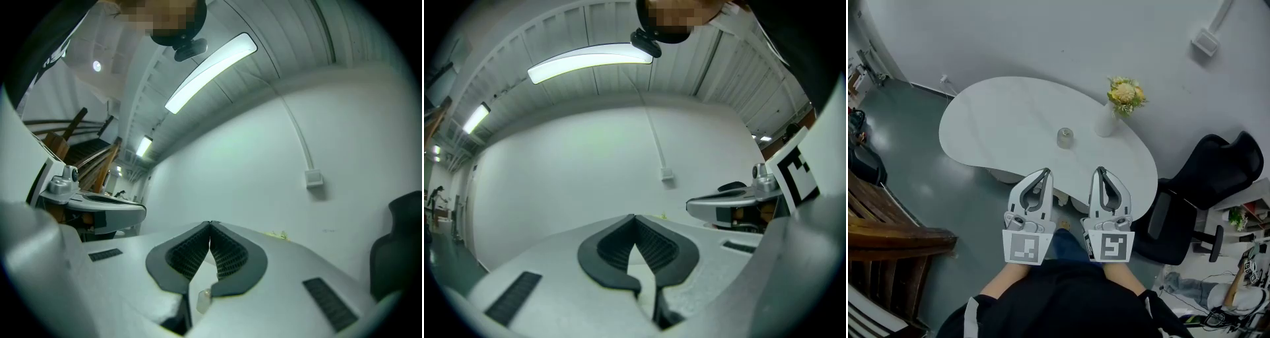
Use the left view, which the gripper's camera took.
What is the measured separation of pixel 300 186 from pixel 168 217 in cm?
147.9

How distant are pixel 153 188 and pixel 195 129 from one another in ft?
5.360

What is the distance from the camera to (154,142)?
239.0 centimetres

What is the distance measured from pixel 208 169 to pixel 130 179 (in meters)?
4.811

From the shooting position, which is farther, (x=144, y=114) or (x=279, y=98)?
(x=144, y=114)

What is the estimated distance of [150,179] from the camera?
8.526ft

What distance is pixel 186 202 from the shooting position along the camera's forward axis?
109.0 centimetres

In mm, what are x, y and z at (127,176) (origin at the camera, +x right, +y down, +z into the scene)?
(-4072, 434, 3829)

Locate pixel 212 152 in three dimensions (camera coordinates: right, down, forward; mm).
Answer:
(-2, -186, 1149)

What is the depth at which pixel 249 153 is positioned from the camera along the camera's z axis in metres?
0.796

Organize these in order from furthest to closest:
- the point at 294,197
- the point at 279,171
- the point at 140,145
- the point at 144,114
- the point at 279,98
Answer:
the point at 140,145 > the point at 144,114 > the point at 279,98 > the point at 279,171 > the point at 294,197

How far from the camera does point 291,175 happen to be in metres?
0.511

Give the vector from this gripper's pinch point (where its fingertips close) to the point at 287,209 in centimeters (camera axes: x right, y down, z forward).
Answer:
(42.6, 17.9, 34.6)

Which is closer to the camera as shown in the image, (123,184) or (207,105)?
(207,105)

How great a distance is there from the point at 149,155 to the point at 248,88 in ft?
10.861

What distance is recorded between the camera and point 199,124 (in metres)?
1.787

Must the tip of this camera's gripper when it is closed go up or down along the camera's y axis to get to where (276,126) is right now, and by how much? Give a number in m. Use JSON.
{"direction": "up", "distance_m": 0.400}

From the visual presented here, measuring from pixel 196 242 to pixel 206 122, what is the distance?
1.777 m

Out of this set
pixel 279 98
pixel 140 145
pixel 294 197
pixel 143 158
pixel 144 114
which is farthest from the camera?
pixel 143 158

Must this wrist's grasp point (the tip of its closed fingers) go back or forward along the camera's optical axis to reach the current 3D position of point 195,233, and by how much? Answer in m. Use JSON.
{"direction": "back", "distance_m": 0.029}

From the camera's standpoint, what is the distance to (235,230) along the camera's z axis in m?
0.082

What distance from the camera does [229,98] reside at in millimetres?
1279

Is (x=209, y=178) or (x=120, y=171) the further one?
(x=120, y=171)

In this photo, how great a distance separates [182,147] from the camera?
1890 millimetres

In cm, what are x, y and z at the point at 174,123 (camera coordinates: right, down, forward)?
(-77.0, -89.0, 182.1)

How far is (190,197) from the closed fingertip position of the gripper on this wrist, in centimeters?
105.0

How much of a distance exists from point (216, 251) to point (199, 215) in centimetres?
89.4
